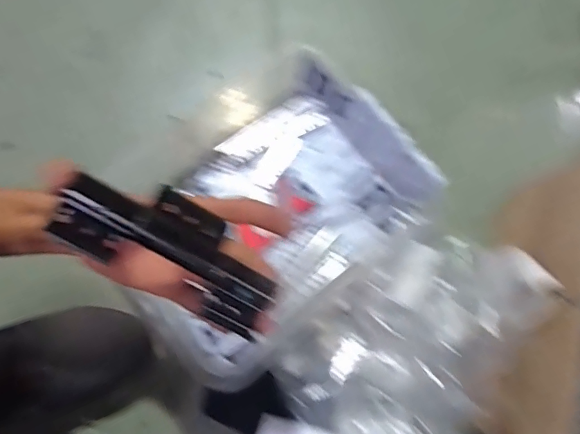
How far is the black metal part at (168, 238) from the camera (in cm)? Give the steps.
Edges: (61, 186), (272, 300)
Real span ≈ 14.2 cm
Apparent span = √((272 − 61)² + (300 − 186)²) = 240 px
Focal length ≈ 480 px
Depth = focal length × real span ÷ apparent span = 480 × 14.2 ÷ 240 = 28.4 cm
